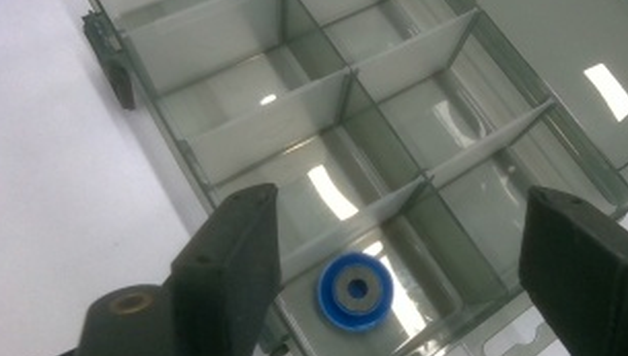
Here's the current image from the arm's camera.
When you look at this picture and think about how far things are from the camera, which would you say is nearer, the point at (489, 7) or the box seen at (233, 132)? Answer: the box seen at (233, 132)
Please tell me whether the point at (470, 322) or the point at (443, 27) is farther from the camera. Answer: the point at (443, 27)
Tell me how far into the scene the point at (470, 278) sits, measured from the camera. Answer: 0.155 m
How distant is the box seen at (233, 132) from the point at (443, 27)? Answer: 0.090 m
